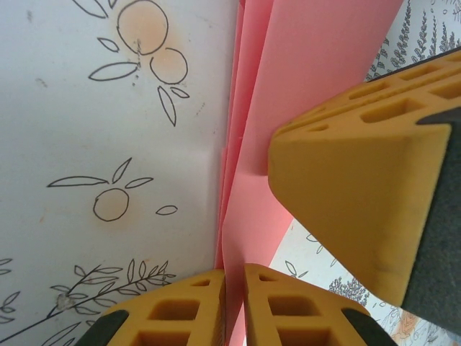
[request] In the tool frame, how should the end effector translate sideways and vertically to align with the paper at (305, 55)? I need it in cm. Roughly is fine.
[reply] It's 2 cm to the right and 7 cm up.
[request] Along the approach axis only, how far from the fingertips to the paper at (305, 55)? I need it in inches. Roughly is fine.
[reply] I'd say 1 in.
